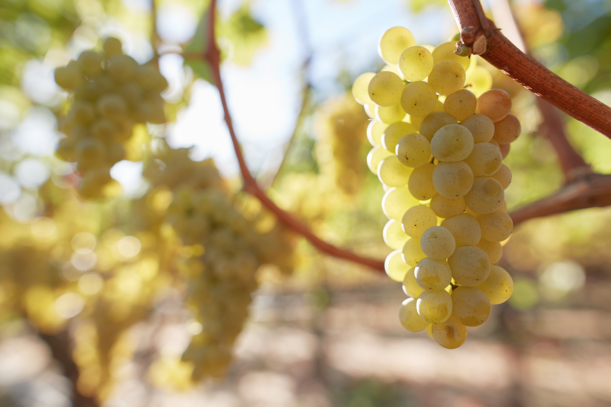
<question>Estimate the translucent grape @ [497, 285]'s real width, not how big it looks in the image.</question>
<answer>1.5 centimetres</answer>
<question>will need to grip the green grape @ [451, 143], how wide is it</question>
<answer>1.7 centimetres</answer>
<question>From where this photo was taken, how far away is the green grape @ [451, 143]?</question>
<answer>14.2 centimetres</answer>
